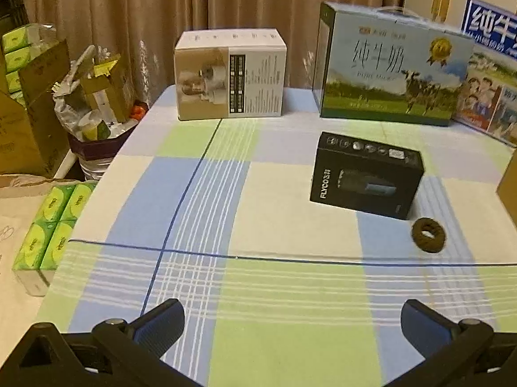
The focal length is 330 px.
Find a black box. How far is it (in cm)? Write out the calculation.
Location: (366, 175)
Opposite edges: (314, 165), (418, 187)
Size in the image = √((418 − 314)² + (187 − 165)²) = 106 px
Actual size ≈ 12.6 cm
Distance from the camera = focal length × actual size ÷ size in the image = 330 × 12.6 ÷ 106 = 39.2 cm
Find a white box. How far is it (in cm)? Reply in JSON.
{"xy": [231, 76], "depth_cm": 50.2}
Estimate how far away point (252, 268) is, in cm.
34.0
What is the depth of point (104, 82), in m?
0.837
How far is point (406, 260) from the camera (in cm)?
36.4
